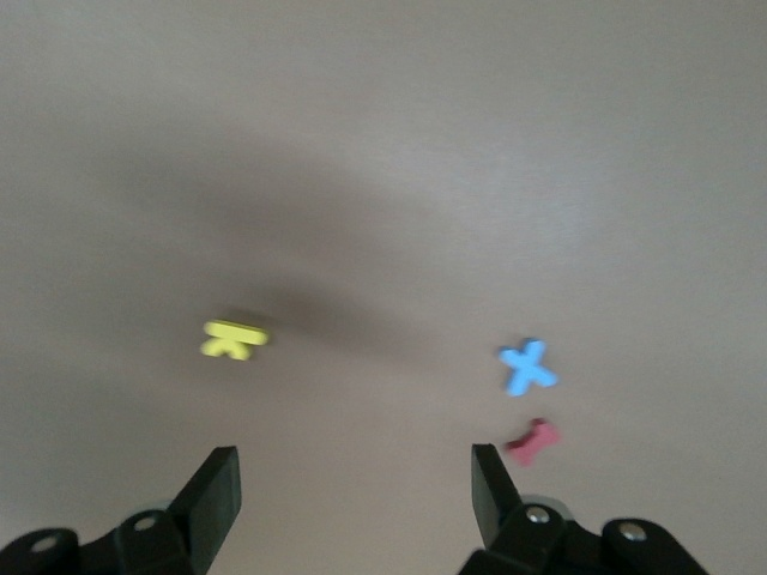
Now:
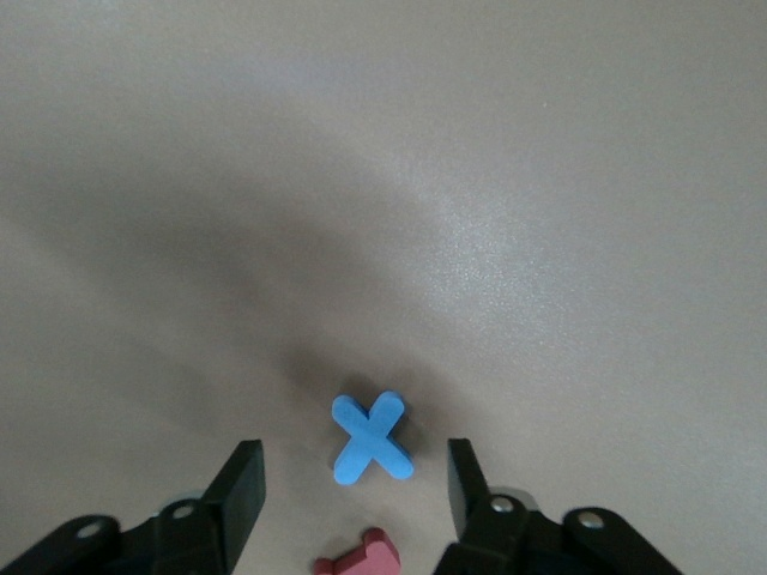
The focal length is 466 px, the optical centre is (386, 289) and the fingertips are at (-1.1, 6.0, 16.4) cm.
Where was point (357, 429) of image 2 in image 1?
[521, 364]
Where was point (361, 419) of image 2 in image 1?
[522, 358]
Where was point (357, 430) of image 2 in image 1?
[521, 364]
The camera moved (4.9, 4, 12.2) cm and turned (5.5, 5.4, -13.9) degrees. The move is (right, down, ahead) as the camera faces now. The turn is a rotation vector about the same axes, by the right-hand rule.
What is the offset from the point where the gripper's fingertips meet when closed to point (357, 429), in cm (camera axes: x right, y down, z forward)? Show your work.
Match in image 1: (521, 364)
Lens distortion: small
With the camera's turn undone = (521, 364) rotated by (-5.5, -5.4, 13.9) degrees = (450, 434)
Parallax in x = 450 - 357 = 93 px
Pixels from centre = 450 - 386 = 64 px
Depth = (focal length * move right - pixels from centre * move ahead) / parallax = (466 * 4.9 - 64 * 12.2) / 93 = (2283.4 - 780.8) / 93 = 1502.6 / 93 = 16.2 cm
Right of the camera = (x - centre x) * depth / focal length = (357 - 386) * 16.2 / 466 = -1.0 cm
Down from the camera = (y - centre y) * depth / focal length = (429 - 289) * 16.2 / 466 = 4.9 cm
From the fingertips = (right, down, depth) - fingertips = (-1.0, 4.9, 16.2) - (-1.1, 6.0, 16.4) = (0.1, -1.1, -0.2) cm
Between the fingers? maybe
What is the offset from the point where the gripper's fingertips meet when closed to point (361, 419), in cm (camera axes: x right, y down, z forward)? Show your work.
Match in image 1: (522, 358)
Lens distortion: small
With the camera's turn undone = (522, 358) rotated by (-5.5, -5.4, 13.9) degrees = (453, 428)
Parallax in x = 453 - 361 = 92 px
Pixels from centre = 453 - 386 = 67 px
Depth = (focal length * move right - pixels from centre * move ahead) / parallax = (466 * 4.9 - 67 * 12.2) / 92 = (2283.4 - 817.4) / 92 = 1466 / 92 = 15.9 cm
Right of the camera = (x - centre x) * depth / focal length = (361 - 386) * 15.9 / 466 = -0.9 cm
Down from the camera = (y - centre y) * depth / focal length = (419 - 289) * 15.9 / 466 = 4.4 cm
From the fingertips = (right, down, depth) - fingertips = (-0.9, 4.4, 15.9) - (-1.1, 6.0, 16.4) = (0.2, -1.6, -0.5) cm
Between the fingers? maybe
